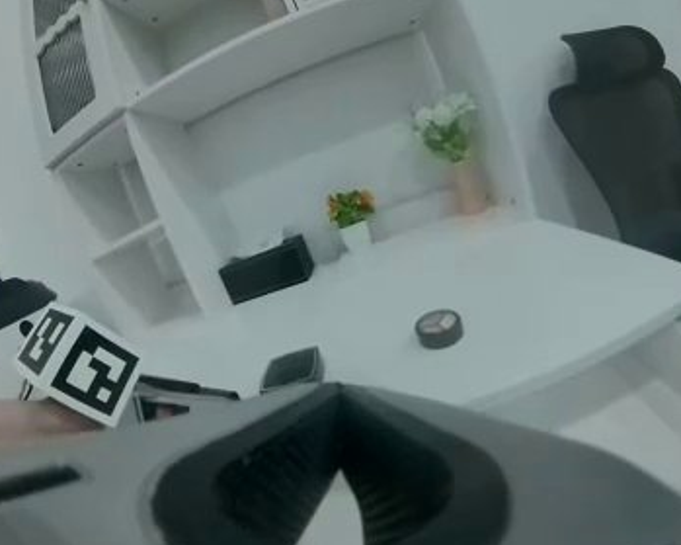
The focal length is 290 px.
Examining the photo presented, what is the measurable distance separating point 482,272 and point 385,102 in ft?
1.700

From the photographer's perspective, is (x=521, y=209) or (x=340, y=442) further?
(x=521, y=209)

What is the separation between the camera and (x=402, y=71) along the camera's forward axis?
25.15 inches

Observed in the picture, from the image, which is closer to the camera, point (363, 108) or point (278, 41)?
point (278, 41)

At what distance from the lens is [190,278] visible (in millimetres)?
593

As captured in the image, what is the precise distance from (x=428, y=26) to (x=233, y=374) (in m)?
0.818

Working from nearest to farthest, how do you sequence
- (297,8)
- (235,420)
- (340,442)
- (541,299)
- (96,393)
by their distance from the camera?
(235,420), (340,442), (96,393), (541,299), (297,8)

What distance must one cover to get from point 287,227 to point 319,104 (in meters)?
0.336

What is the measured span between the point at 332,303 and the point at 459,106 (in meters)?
0.456

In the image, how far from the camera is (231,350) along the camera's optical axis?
466 mm

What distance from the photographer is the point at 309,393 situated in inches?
4.02

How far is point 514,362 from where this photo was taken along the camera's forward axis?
0.226 meters

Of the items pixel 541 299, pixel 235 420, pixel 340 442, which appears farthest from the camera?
pixel 541 299

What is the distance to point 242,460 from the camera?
0.064 metres

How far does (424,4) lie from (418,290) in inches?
23.91

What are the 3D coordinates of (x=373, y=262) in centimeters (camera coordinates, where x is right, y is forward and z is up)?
(7.0, 62.2, 2.0)

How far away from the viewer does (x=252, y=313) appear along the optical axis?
0.604 m

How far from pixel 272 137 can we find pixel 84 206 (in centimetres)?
52.6

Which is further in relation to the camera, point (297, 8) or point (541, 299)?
point (297, 8)

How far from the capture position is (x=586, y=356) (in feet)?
0.637

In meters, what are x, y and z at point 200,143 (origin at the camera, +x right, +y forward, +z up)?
(-0.391, 0.725, 0.350)

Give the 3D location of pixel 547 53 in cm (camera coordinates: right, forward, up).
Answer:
(55.8, 56.3, 57.5)

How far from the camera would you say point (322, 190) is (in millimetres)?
751
